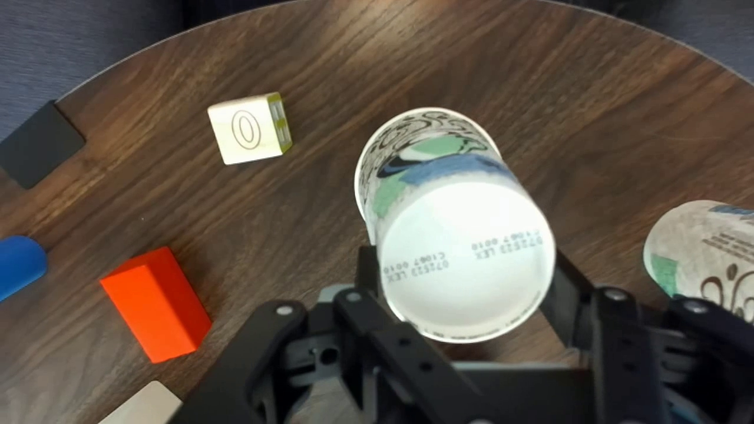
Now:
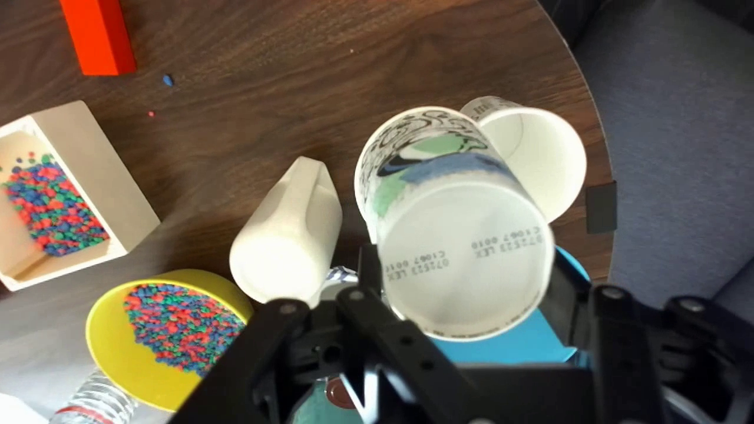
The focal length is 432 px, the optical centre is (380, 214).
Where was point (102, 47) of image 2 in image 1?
[170, 324]
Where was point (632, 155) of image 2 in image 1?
hidden
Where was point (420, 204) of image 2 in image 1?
moved
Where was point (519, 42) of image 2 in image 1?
[710, 123]
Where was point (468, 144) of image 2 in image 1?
moved
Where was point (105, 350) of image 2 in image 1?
out of view
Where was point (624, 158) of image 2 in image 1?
hidden
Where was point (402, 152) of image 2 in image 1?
moved
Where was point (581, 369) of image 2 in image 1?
on the gripper
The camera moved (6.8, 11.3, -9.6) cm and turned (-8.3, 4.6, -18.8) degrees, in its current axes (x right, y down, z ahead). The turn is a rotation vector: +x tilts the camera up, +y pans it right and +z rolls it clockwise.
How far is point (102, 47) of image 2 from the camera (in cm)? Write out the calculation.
Match in image 1: (170, 324)
Lens distortion: small
Without the rotation = (170, 324) rotated by (8.3, -4.6, 18.8) degrees = (114, 183)
Shift in y = 183 - 47 = 136 px
Pixels from centre = 183 - 214 = -31 px
Depth = (focal length * move down - pixels from centre * move ahead) / shift = (432 * 11.3 - (-31) * (-9.6)) / 136 = (4881.6 - 297.6) / 136 = 4584 / 136 = 33.7 cm
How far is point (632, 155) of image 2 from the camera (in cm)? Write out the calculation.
Match in image 1: hidden, so can't triangulate
Depth by eye ≈ 108.2 cm
